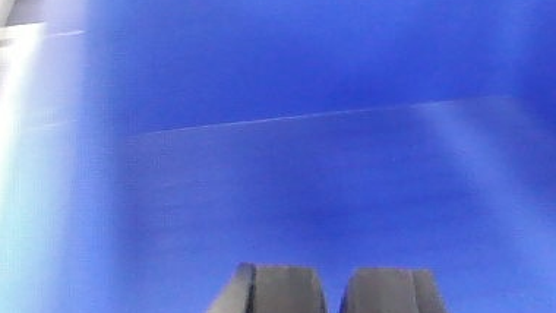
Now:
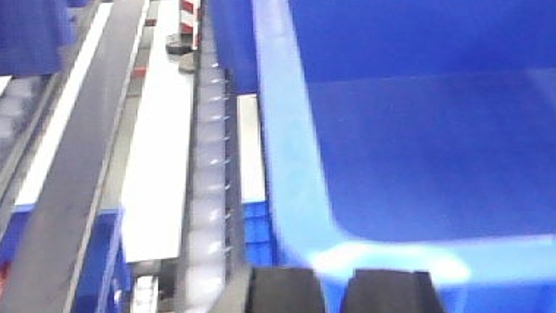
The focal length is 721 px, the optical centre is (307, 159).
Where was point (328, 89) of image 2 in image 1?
[192, 135]
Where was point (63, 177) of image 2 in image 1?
out of view
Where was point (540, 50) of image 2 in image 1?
[431, 81]
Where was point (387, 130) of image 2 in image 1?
[255, 185]
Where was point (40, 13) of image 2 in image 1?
out of view
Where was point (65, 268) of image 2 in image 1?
out of view
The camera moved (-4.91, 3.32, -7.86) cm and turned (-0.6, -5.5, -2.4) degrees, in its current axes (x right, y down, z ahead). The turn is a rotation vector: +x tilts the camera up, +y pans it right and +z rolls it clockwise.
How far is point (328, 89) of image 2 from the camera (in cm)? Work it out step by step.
In image 1: (192, 135)
Lens distortion: small
Corrected for the turn = (192, 135) rotated by (0.6, 5.5, 2.4) degrees = (263, 124)
Disparity in x = 263 - 328 = -65 px
Pixels from centre = 263 - 307 = -44 px
Depth = (focal length * move right - pixels from centre * move ahead) / disparity = (721 * (-4.91) - (-44) * (-7.86)) / (-65) = (-3540.11 - 345.84) / (-65) = -3885.95 / (-65) = 59.8 cm
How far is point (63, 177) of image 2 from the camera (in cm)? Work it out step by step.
In image 1: out of view, so can't triangulate
Depth by eye: about 48.2 cm
